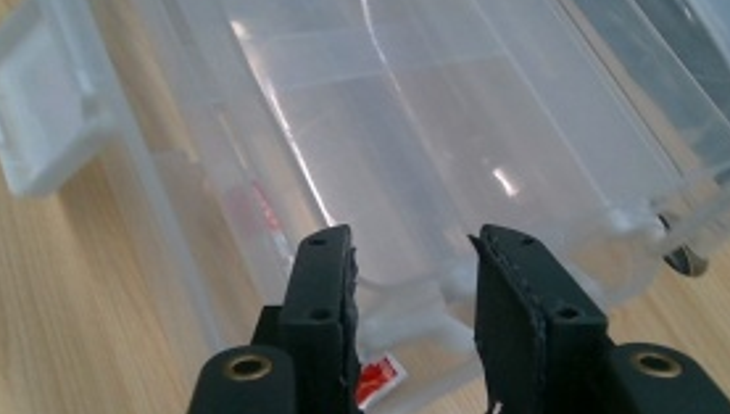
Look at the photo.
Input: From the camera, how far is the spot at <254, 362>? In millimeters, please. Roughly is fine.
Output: The distance between the lens and the spot at <254, 362> is 70 millimeters.
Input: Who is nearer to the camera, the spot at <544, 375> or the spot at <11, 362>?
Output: Out of the spot at <544, 375> and the spot at <11, 362>, closest to the camera is the spot at <544, 375>.
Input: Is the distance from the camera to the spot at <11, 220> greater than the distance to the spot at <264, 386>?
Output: yes
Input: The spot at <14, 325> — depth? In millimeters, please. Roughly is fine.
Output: Along the camera's viewing axis, the spot at <14, 325> is 229 millimeters out.
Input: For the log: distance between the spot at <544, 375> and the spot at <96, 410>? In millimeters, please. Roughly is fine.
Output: The spot at <544, 375> and the spot at <96, 410> are 206 millimeters apart.
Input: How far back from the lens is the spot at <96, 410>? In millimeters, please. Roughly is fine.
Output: The distance between the lens and the spot at <96, 410> is 223 millimeters.
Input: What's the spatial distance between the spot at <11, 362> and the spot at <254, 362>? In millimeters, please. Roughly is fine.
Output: The straight-line distance between the spot at <11, 362> and the spot at <254, 362> is 201 millimeters.
